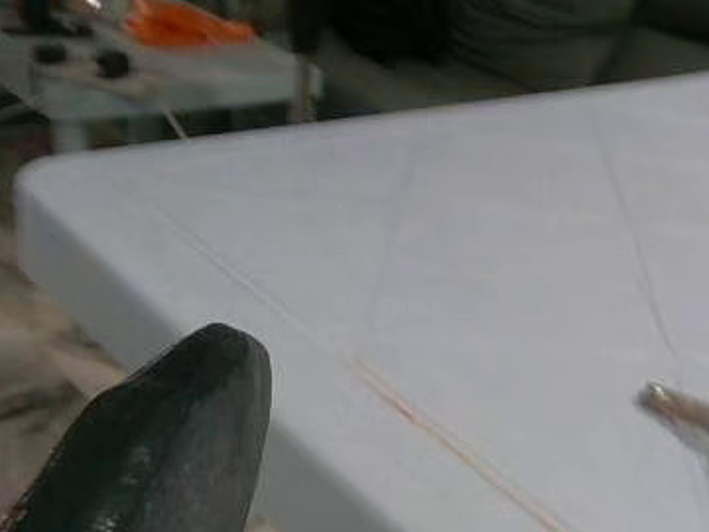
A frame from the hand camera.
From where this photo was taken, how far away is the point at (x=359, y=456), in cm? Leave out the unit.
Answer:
23.0
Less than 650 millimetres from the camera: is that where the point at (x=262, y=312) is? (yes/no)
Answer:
yes
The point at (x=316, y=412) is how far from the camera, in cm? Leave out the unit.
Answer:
24.5
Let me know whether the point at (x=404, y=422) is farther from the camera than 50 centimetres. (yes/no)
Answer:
no
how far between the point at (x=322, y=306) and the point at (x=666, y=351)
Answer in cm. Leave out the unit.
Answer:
13.2
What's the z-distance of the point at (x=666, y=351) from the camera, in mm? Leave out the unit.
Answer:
296
